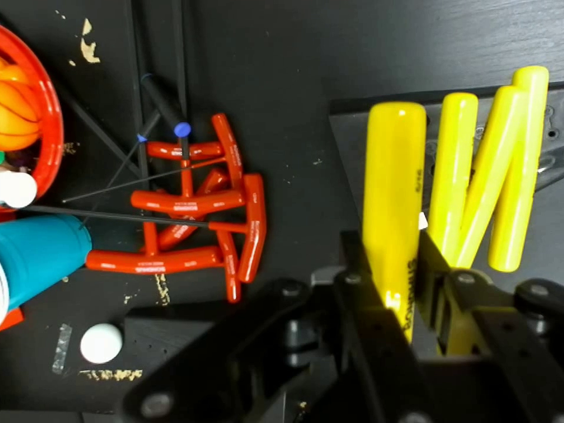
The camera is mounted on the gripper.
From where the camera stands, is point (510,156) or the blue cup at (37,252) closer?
Looks like point (510,156).
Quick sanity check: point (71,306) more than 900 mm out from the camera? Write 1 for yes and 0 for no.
0
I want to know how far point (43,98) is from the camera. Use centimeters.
Roughly 38.5 cm from the viewpoint.
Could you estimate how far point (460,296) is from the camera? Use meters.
Depth: 0.115 m.
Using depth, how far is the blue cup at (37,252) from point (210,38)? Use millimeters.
~247 mm
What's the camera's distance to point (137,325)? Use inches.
That's 17.8 in.
